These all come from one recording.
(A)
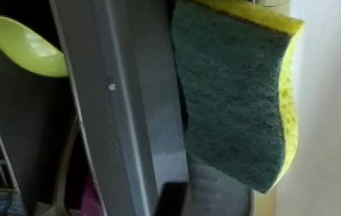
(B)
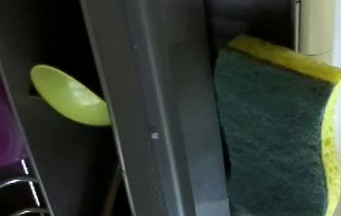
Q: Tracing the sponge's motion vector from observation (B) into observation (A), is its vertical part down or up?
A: Up
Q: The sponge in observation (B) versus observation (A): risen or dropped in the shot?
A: Dropped
